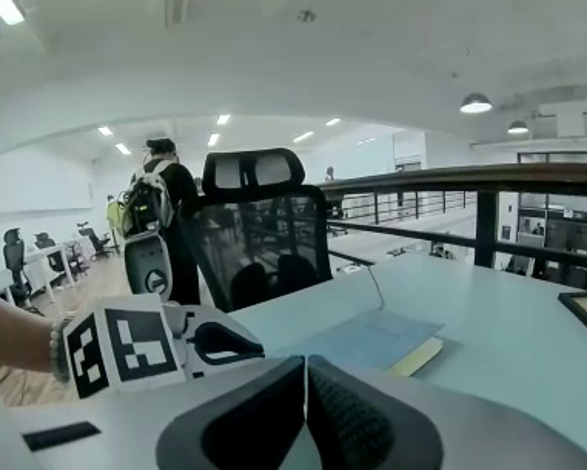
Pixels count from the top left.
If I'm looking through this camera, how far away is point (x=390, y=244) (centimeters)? 369.3
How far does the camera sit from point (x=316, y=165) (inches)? 202.5
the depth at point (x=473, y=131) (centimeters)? 427.3
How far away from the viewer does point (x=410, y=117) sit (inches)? 148.9
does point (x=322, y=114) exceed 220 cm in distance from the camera yes
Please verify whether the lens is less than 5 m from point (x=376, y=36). yes
